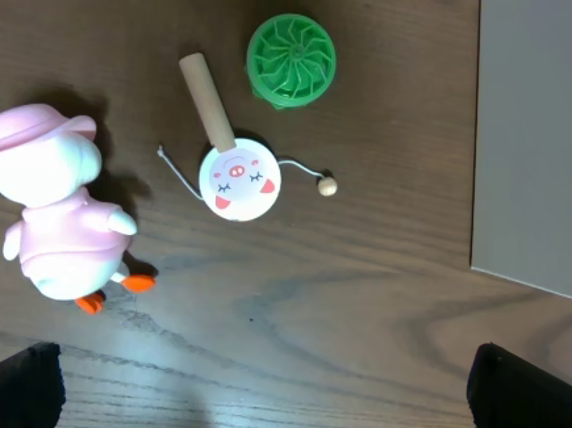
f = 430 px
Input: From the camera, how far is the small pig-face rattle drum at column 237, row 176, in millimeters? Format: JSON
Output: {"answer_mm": 255}
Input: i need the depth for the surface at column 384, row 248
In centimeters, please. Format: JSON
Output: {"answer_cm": 28.8}
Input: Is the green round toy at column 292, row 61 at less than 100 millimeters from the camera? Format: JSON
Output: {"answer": false}
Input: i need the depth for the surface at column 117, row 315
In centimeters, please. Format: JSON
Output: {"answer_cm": 25.7}
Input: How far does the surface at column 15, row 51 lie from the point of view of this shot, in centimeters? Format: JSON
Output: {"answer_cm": 23.6}
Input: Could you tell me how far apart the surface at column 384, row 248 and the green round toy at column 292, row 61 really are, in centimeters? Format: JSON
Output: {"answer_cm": 13.4}
